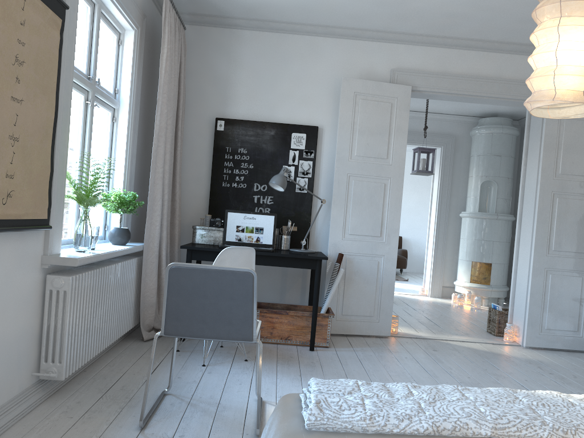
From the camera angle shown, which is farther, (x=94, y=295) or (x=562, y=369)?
(x=562, y=369)

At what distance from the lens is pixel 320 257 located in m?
3.97

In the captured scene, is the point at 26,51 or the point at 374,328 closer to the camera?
the point at 26,51

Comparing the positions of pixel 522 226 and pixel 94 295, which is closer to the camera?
pixel 94 295

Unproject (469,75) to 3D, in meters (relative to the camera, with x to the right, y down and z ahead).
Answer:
(1.65, -1.42, 4.71)

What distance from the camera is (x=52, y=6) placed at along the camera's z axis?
2.38 m

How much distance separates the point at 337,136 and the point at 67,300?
109 inches

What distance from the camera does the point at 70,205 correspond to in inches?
125

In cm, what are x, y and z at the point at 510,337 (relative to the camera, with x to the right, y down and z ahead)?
(212, 106, 491)

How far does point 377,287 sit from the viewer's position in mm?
4680

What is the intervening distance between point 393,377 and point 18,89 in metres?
2.81

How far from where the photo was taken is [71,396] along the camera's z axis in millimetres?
2696

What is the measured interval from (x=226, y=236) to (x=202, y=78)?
5.00ft

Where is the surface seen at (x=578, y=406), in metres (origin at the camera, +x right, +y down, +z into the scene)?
(0.75, 0.47, 1.32)

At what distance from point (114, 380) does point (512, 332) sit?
12.2 feet

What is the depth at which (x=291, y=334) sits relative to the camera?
416cm

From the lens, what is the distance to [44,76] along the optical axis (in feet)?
7.76

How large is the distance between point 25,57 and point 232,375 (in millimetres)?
2144

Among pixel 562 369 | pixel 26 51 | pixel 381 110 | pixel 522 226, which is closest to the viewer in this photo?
pixel 26 51

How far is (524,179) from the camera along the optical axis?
5064mm

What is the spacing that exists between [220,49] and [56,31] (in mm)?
2384

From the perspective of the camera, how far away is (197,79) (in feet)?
15.4

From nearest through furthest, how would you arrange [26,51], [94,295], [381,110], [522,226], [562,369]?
[26,51], [94,295], [562,369], [381,110], [522,226]
